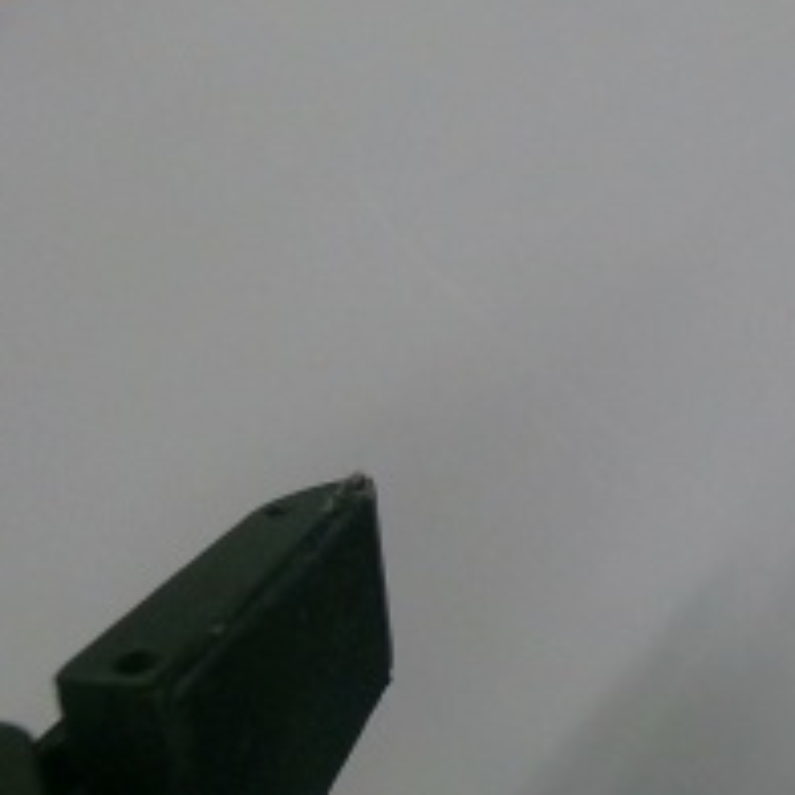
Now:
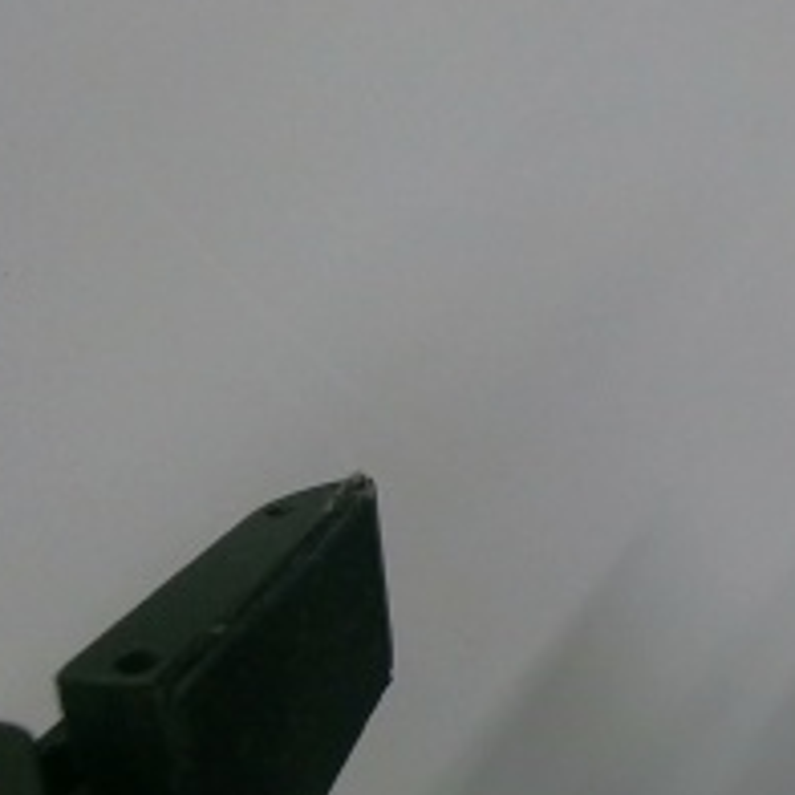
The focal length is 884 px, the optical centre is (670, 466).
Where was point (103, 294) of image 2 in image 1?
[355, 299]
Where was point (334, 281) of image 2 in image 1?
[565, 302]
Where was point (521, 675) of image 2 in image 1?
[758, 653]
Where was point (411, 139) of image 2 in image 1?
[625, 180]
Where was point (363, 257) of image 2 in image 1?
[589, 282]
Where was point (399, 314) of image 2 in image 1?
[626, 335]
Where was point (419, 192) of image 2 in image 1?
[636, 228]
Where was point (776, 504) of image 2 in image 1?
out of view
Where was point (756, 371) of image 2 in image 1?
out of view
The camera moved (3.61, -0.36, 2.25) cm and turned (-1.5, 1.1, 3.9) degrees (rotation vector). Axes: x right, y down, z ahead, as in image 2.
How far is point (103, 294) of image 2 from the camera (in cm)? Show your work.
Match in image 1: (355, 299)
Lens distortion: small
Without the rotation = (355, 299) rotated by (1.5, -1.1, -3.9) degrees = (323, 296)
Disparity in x = 323 - 103 = 220 px
Pixels from centre = 323 - 670 = -347 px
Depth = (focal length · move right - pixels from centre · move ahead) / disparity = (884 · 3.61 - (-347) · 2.25) / 220 = (3191.24 - (-780.75)) / 220 = 3971.99 / 220 = 18.1 cm
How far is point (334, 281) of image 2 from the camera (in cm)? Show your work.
Match in image 1: (565, 302)
Lens distortion: small
Without the rotation = (565, 302) rotated by (1.5, -1.1, -3.9) degrees = (535, 286)
Disparity in x = 535 - 334 = 201 px
Pixels from centre = 535 - 670 = -135 px
Depth = (focal length · move right - pixels from centre · move ahead) / disparity = (884 · 3.61 - (-135) · 2.25) / 201 = (3191.24 - (-303.75)) / 201 = 3494.99 / 201 = 17.4 cm
